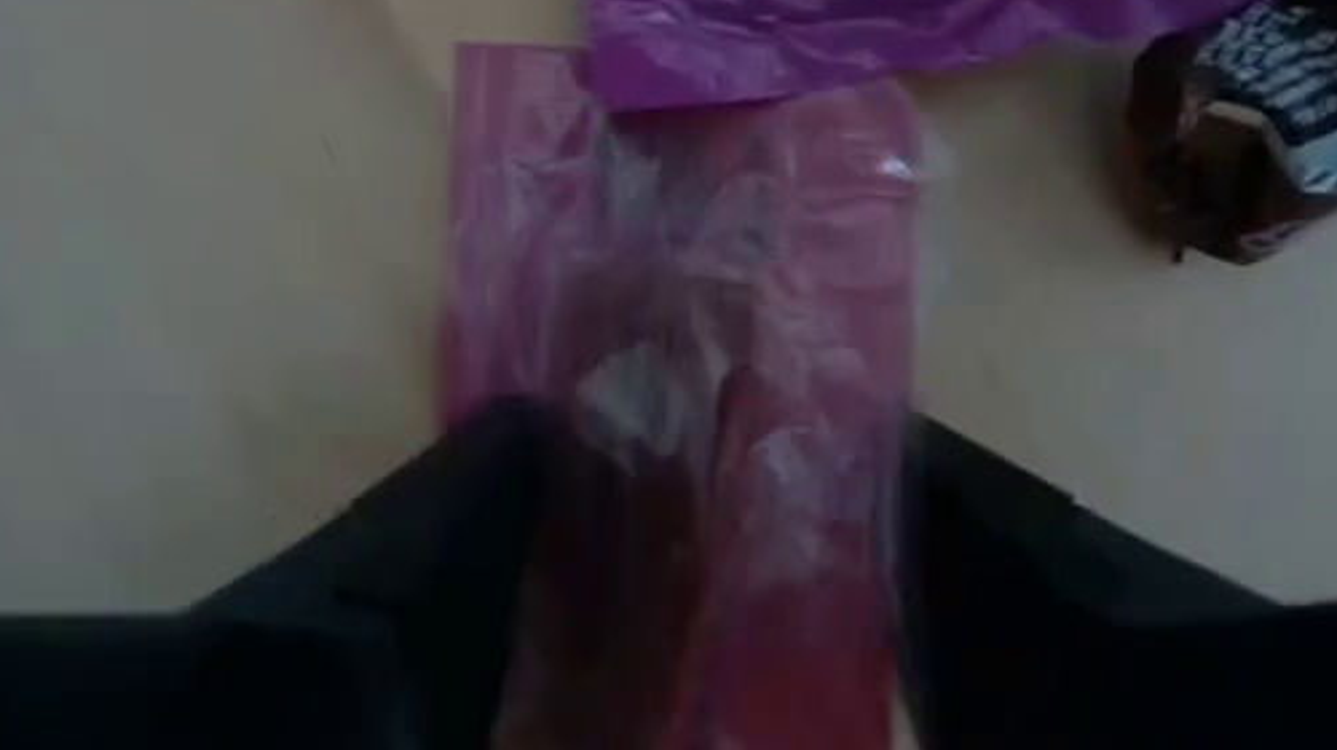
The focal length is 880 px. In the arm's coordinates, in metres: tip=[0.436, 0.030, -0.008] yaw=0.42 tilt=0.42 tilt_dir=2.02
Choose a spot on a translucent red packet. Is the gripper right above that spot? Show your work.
Translucent red packet: pixel (697, 338)
Spot straight below the gripper: (668, 426)
Offset right in the picture ≈ 0.001 m
Offset up in the picture ≈ 0.010 m
Picture right, in the arm's axes = (cos(yaw), sin(yaw)) = (cos(0.42), sin(0.42)) = (0.913, 0.408)
Picture up, in the arm's axes = (-sin(yaw), cos(yaw)) = (-0.408, 0.913)
Move = offset right × picture right + offset up × picture up = 0.001 × (0.913, 0.408) + 0.010 × (-0.408, 0.913) = (-0.003, 0.010) m
Goal = tip + move = (0.436, 0.030) + (-0.003, 0.010) = (0.433, 0.040) m
Length of the move = √((-0.003)² + 0.010²) = 0.010 m
Lined up (within 0.02 m)? 0.010 < 0.02, so yes
